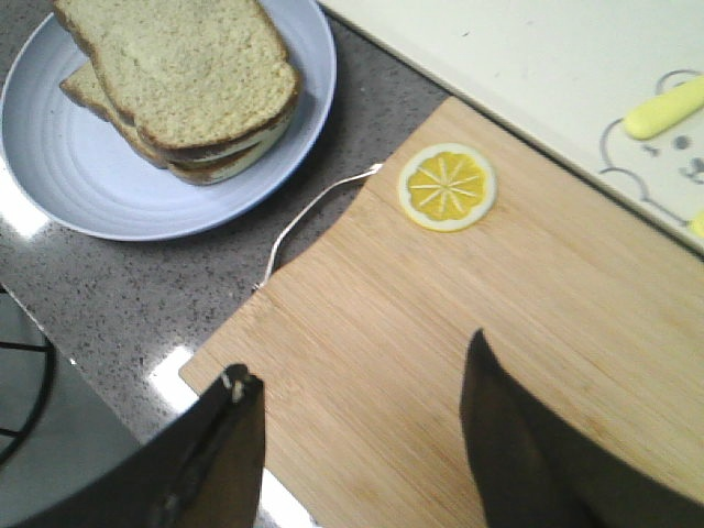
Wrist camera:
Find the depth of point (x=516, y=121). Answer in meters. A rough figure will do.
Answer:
The range from the camera to point (x=516, y=121) is 0.35 metres.
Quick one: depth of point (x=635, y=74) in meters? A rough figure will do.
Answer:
As far as I can tell, point (x=635, y=74) is 0.36 metres from the camera.
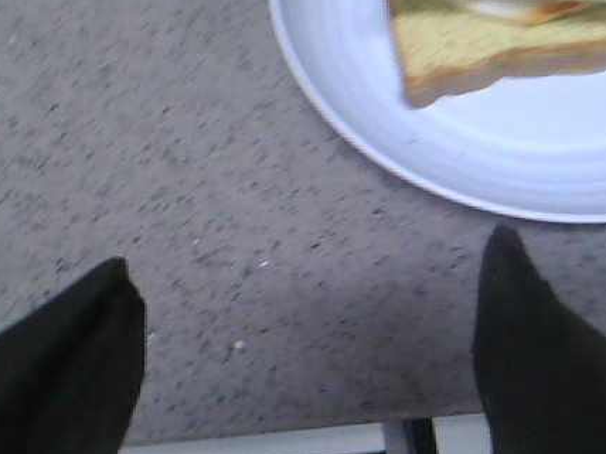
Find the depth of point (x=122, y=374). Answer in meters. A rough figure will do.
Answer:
The range from the camera to point (x=122, y=374) is 0.10 metres.
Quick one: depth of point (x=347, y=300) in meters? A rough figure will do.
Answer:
As far as I can tell, point (x=347, y=300) is 0.27 metres from the camera.
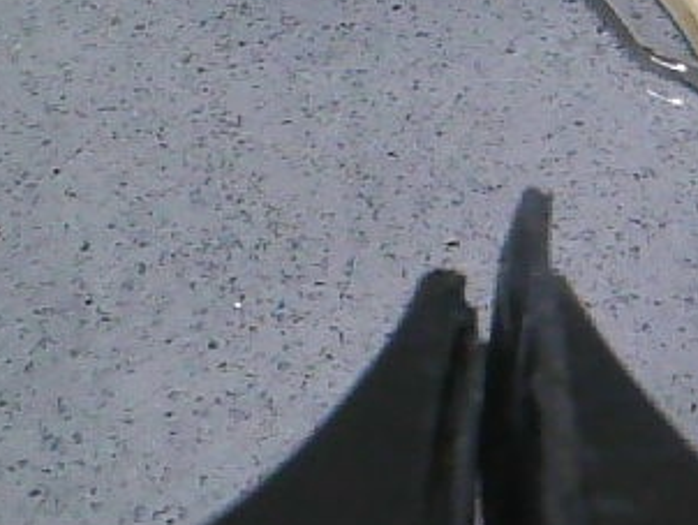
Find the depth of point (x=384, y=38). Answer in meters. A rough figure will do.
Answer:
The range from the camera to point (x=384, y=38) is 0.39 metres.
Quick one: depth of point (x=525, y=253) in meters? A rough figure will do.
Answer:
As far as I can tell, point (x=525, y=253) is 0.12 metres from the camera.
